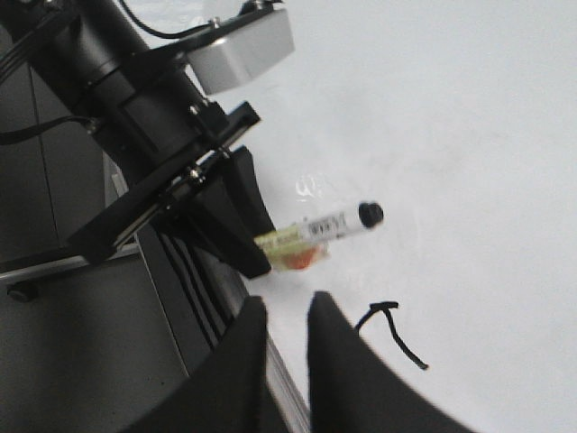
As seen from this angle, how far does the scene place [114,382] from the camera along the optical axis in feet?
3.686

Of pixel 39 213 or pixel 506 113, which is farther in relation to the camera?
pixel 39 213

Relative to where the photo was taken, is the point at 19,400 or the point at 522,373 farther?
the point at 19,400

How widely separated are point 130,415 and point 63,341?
27.4 centimetres

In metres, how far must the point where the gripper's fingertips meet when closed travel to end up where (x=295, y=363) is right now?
0.236

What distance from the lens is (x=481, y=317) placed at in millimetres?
289

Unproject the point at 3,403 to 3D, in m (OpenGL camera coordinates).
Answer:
(-0.688, -0.469, -1.056)

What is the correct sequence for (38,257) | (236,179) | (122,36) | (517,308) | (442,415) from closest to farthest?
(442,415) < (122,36) < (236,179) < (517,308) < (38,257)

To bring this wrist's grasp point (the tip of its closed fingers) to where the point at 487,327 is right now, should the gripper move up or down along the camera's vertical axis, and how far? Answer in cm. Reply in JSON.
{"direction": "down", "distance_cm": 4.5}

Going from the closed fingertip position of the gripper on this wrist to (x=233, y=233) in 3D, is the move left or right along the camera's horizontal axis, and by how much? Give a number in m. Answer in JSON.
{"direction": "left", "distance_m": 0.034}

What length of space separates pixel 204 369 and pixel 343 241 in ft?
0.918

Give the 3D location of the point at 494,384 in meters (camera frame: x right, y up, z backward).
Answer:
(0.124, -0.109, -0.274)

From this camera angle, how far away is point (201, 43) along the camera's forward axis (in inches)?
7.87

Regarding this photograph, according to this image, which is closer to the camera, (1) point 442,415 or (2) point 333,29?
(1) point 442,415

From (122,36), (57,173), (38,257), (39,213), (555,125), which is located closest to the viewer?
(122,36)

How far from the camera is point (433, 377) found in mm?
291

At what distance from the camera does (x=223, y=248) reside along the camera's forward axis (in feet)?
0.850

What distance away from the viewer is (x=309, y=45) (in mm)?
438

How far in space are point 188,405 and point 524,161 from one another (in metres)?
0.307

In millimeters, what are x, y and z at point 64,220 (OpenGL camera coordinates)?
(-560, -34, -1094)

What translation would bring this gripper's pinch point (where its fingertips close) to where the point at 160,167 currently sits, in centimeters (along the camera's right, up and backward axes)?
(-6.9, 5.2, -11.1)

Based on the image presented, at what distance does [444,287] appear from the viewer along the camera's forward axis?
1.001ft

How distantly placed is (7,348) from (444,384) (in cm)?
121.5

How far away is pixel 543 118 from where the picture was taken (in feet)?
1.031

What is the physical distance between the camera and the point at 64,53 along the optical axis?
0.713ft

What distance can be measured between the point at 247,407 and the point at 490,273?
267 millimetres
